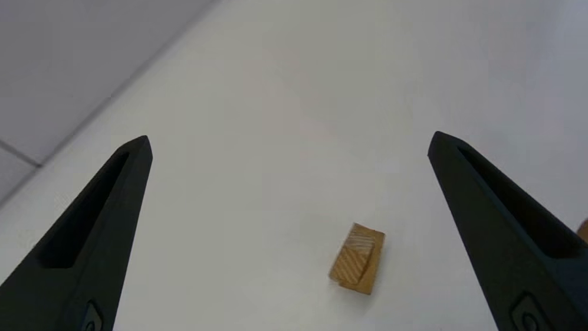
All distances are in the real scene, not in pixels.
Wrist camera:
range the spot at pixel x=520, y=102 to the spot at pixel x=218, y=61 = 40 cm
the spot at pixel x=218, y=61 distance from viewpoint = 55 cm
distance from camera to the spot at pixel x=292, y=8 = 58 cm
